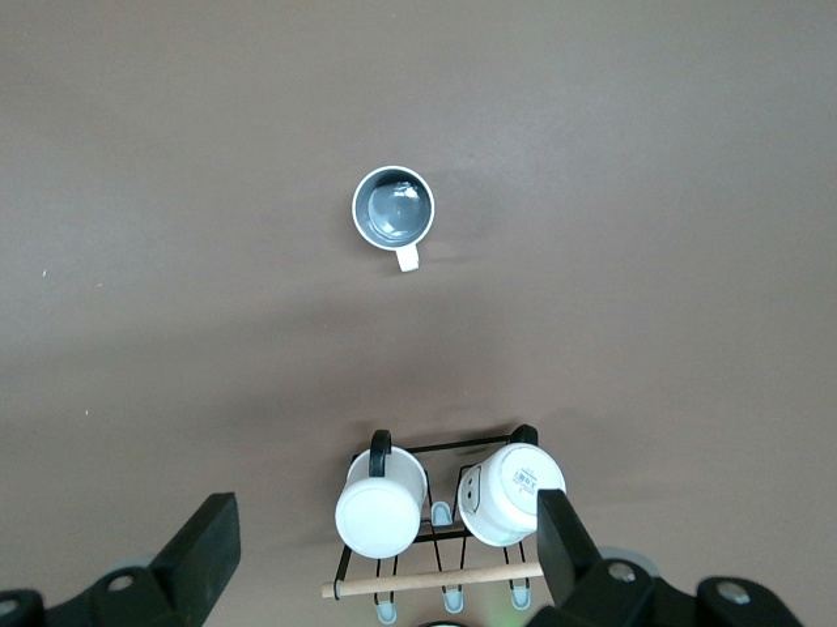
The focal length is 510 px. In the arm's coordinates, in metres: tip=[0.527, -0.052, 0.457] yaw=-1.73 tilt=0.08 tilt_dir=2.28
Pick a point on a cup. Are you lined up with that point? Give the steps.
Cup: at (498, 489)
Spot straight below the gripper: (427, 299)
Gap right in the image ≈ 0.072 m
Gap up in the image ≈ -0.168 m
Image right, in the arm's axes = (cos(yaw), sin(yaw)) = (cos(-1.73), sin(-1.73)) = (-0.159, -0.987)
Image up, in the arm's axes = (-sin(yaw), cos(yaw)) = (0.987, -0.159)
Move = gap right × image right + gap up × image up = 0.072 × (-0.159, -0.987) + (-0.168) × (0.987, -0.159) = (-0.177, -0.044) m
Target = tip + move = (0.527, -0.052) + (-0.177, -0.044) = (0.350, -0.096) m
Length of the move = √((-0.177)² + (-0.044)²) = 0.182 m
Lined up (within 0.02 m)? 0.182 ≥ 0.02, so no
